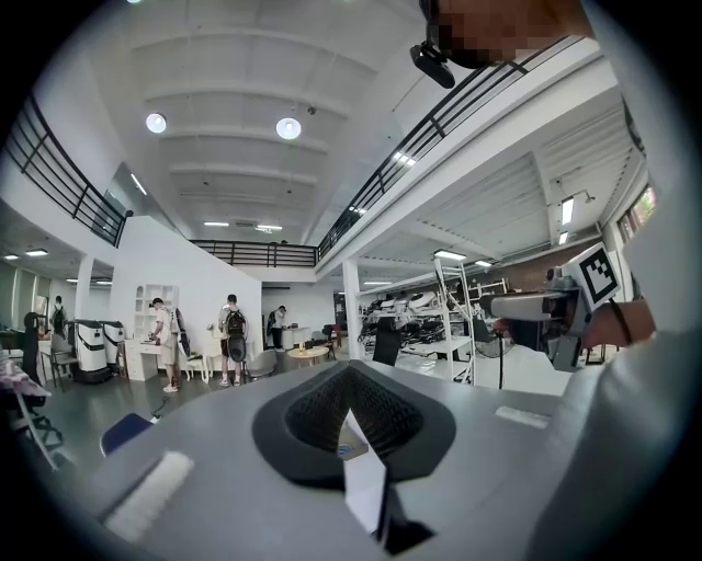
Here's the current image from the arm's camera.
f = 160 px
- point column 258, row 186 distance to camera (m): 5.20
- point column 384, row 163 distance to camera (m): 2.56
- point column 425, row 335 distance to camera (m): 1.96
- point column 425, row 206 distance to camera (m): 1.81
